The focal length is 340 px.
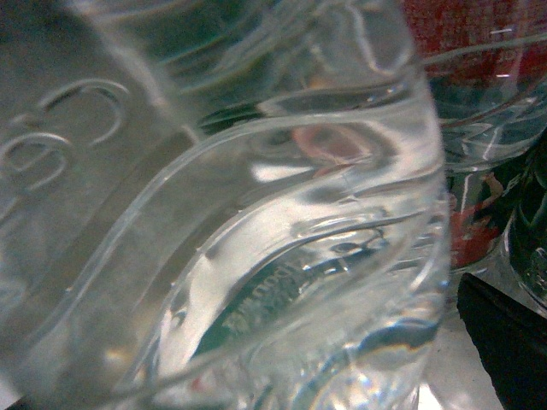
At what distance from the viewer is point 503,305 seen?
8.1 centimetres

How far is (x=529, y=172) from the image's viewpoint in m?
0.092

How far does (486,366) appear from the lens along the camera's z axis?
0.087 m

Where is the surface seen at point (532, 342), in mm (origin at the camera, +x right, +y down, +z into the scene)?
(53, 28, 72)

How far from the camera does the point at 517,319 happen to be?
0.077 m

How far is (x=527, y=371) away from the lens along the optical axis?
0.237 ft

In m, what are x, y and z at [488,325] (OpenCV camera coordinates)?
(0.052, 0.028, 0.084)

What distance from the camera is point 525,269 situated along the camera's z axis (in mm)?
116

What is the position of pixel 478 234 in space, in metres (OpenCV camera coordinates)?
(0.067, 0.007, 0.114)

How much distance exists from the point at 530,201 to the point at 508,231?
0.020 metres

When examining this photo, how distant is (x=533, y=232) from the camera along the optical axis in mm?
105

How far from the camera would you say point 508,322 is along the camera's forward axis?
7.8 cm

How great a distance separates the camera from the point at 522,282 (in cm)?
12.1
